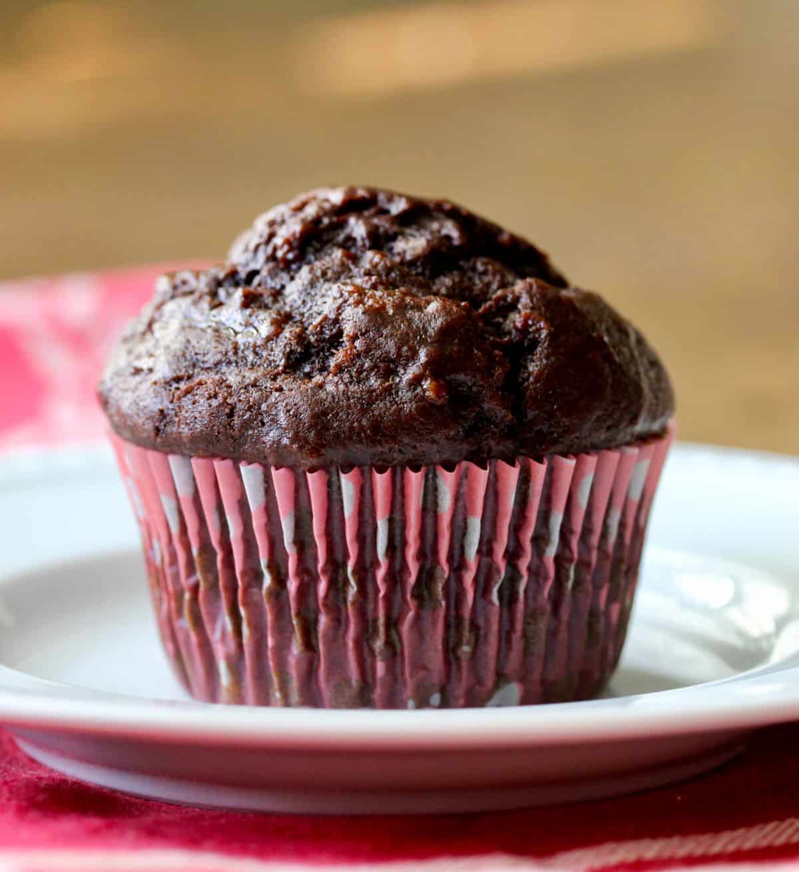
### Set the gripper width for the chocolate muffin: how wide is it?
Roughly 7.1 cm.

### how far is the chocolate muffin seen at (387, 462) from the paper cupcake liner seen at (392, 573) in real life
I get 1.6 cm.

### Range to the paper cupcake liner seen at (392, 573)?
I'd estimate 23.3 cm.

